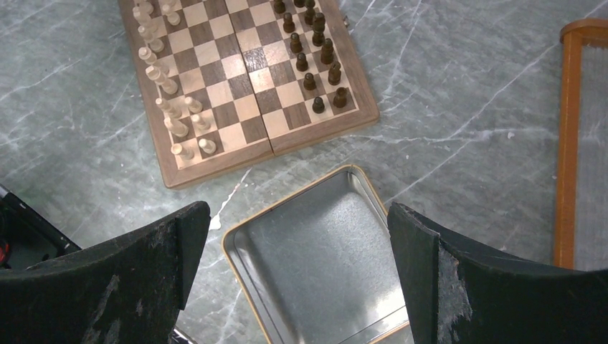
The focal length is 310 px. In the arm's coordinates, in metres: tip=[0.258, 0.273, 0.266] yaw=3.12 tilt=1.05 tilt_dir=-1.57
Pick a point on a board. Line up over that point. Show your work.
Board: pixel (216, 167)
Going straight down, the gripper lands at: (312, 220)
Offset right in the picture ~ -0.120 m
Offset up in the picture ~ 0.064 m
Picture right, in the arm's axes = (cos(yaw), sin(yaw)) = (cos(3.12), sin(3.12)) = (-1.000, 0.022)
Picture up, in the arm's axes = (-sin(yaw), cos(yaw)) = (-0.022, -1.000)
Move = offset right * picture right + offset up * picture up = -0.120 * (-1.000, 0.022) + 0.064 * (-0.022, -1.000) = (0.119, -0.067) m
Goal = tip + move = (0.258, 0.273) + (0.119, -0.067) = (0.377, 0.206) m
Length of the move = sqrt(0.119**2 + (-0.067)**2) = 0.137 m
Lined up before moving (within 0.02 m)? 0.137 >= 0.02, so no
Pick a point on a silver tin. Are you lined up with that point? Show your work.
Silver tin: pixel (316, 251)
Going straight down, the gripper lands at: (312, 220)
Offset right in the picture ~ 0.006 m
Offset up in the picture ~ -0.039 m
Picture right, in the arm's axes = (cos(yaw), sin(yaw)) = (cos(3.12), sin(3.12)) = (-1.000, 0.022)
Picture up, in the arm's axes = (-sin(yaw), cos(yaw)) = (-0.022, -1.000)
Move = offset right * picture right + offset up * picture up = 0.006 * (-1.000, 0.022) + (-0.039) * (-0.022, -1.000) = (-0.005, 0.039) m
Goal = tip + move = (0.258, 0.273) + (-0.005, 0.039) = (0.253, 0.312) m
Length of the move = sqrt((-0.005)**2 + 0.039**2) = 0.039 m
Lined up (within 0.02 m)? 0.039 >= 0.02, so no
